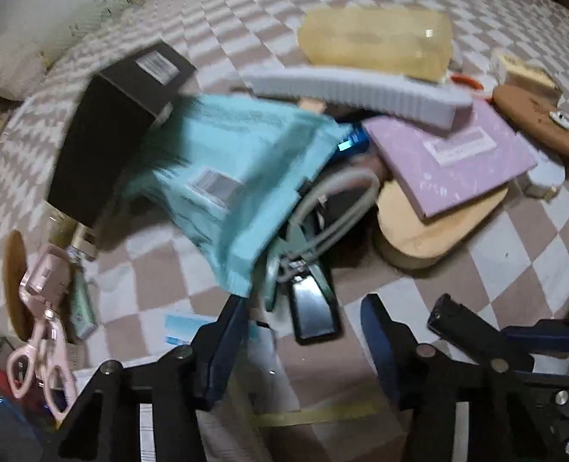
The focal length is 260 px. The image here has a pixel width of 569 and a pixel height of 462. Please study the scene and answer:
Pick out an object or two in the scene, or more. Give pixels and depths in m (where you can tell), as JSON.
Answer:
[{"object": "yellow strip", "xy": [316, 414], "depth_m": 0.102}, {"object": "black box", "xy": [107, 142], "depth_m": 0.104}, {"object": "white cable tie", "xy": [337, 206]}]

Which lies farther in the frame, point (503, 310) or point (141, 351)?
point (141, 351)

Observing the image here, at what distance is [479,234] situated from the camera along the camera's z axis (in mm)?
119

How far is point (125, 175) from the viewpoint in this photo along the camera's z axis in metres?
0.13

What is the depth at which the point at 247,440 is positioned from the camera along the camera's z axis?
87 millimetres

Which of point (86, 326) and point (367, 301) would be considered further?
point (86, 326)

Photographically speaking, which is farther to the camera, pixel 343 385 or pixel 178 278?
pixel 178 278

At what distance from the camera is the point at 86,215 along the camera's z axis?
13.5 cm

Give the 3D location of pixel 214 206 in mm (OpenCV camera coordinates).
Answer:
(-30, -11, 111)

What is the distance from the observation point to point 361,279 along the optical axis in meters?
0.12

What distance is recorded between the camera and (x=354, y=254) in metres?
0.13

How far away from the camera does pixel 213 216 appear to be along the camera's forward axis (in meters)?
0.11

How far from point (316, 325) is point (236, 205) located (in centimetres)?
6.5

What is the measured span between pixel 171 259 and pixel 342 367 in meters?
0.11

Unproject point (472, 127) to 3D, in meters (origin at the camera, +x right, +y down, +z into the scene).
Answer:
(0.108, -0.061, 0.116)

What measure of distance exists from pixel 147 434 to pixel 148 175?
0.457 feet

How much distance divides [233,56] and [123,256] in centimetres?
21.7

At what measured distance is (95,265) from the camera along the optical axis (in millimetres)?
164
